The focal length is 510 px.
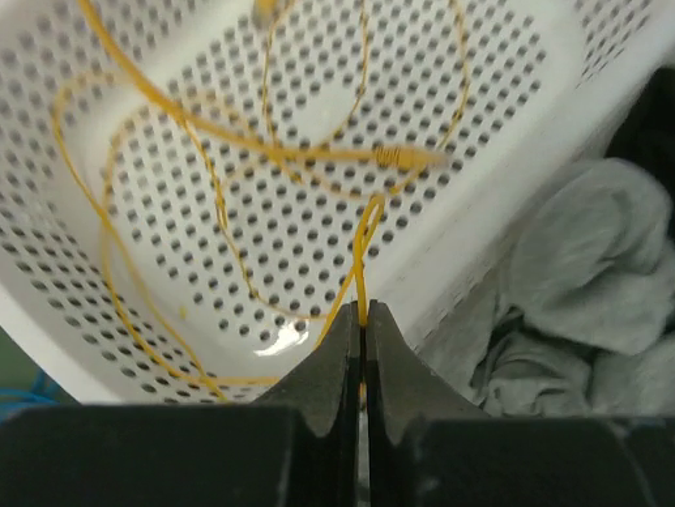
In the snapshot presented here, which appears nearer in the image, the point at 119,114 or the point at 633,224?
the point at 633,224

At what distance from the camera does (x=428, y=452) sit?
1.25 inches

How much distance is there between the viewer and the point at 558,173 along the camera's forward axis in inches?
7.15

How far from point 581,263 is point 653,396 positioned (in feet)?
0.26

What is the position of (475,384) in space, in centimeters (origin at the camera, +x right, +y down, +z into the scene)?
(6.1, 5.8, 22.1)

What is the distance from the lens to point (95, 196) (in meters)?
0.31

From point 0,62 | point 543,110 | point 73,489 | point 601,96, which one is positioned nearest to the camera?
point 73,489

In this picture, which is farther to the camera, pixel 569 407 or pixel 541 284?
pixel 569 407

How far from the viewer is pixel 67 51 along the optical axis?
0.28 m

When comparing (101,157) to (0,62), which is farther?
(101,157)

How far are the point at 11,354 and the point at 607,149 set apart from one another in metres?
0.34

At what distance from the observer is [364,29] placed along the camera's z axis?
12.57 inches

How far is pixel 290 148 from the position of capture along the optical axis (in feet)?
1.00

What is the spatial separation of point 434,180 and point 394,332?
19.8 cm

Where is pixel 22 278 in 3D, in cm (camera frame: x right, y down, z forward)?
(-13.8, 1.1, 23.3)

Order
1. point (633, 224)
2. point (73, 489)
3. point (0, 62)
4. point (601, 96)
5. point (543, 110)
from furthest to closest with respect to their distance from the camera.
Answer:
1. point (543, 110)
2. point (0, 62)
3. point (601, 96)
4. point (633, 224)
5. point (73, 489)

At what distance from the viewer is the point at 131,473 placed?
0.105 ft

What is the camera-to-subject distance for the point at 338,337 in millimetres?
113

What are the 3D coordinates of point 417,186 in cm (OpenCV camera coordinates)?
(4.7, -4.0, 30.0)

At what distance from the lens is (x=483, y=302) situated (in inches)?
8.80

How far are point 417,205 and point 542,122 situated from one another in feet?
0.30

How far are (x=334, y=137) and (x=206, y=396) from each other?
0.16 m

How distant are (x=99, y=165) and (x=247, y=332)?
13.5 cm
